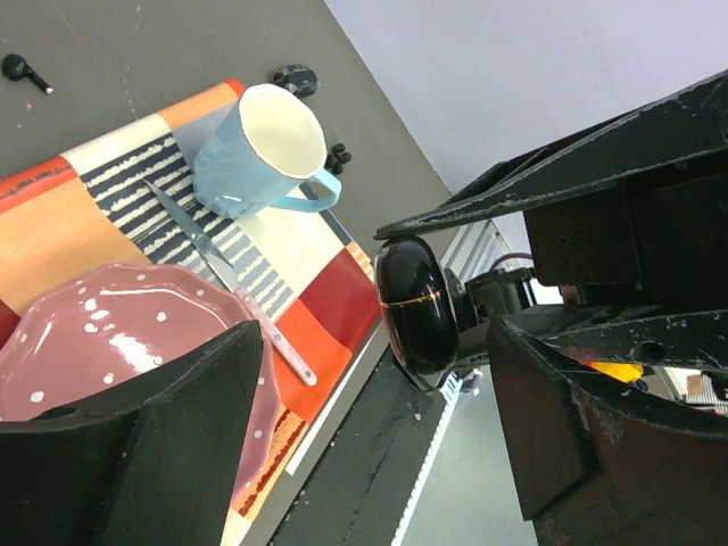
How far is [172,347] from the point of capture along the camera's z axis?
0.340 meters

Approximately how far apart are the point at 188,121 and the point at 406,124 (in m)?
0.454

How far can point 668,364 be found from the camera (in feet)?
0.463

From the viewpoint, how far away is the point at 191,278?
0.355 m

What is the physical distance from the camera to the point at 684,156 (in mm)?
129

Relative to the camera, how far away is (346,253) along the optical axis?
20.30 inches

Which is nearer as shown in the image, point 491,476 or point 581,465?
point 581,465

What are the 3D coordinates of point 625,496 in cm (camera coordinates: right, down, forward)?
(3.8, 3.3, 6.5)

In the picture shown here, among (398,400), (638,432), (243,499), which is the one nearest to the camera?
(638,432)

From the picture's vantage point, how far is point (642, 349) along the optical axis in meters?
0.143

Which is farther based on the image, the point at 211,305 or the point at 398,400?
the point at 398,400

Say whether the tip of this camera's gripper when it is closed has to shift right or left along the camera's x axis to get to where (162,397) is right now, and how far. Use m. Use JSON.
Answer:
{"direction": "left", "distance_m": 0.041}

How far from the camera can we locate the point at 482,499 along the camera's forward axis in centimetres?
55.9

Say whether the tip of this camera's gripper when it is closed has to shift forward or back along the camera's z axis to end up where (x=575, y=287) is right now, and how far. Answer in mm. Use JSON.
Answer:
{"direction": "forward", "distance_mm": 41}

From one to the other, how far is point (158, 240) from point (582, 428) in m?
0.360

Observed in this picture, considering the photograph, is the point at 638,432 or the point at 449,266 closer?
the point at 638,432

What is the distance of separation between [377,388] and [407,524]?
14.2 centimetres

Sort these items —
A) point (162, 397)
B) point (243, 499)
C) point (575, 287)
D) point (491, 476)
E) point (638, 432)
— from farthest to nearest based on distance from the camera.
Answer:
point (491, 476) → point (243, 499) → point (575, 287) → point (162, 397) → point (638, 432)

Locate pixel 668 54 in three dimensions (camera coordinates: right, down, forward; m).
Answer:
(0.391, -0.287, 0.575)

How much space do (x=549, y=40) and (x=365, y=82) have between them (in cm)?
26.9

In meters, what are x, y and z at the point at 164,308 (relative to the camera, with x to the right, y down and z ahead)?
(-0.160, 0.027, 0.343)

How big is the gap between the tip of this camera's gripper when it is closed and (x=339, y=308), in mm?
338

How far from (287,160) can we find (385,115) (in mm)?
339

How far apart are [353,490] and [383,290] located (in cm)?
35.7

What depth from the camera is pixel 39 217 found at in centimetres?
30.4

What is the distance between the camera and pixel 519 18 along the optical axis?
0.621 m

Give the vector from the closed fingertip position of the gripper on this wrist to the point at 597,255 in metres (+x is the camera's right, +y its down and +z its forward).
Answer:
(0.090, -0.026, 0.027)
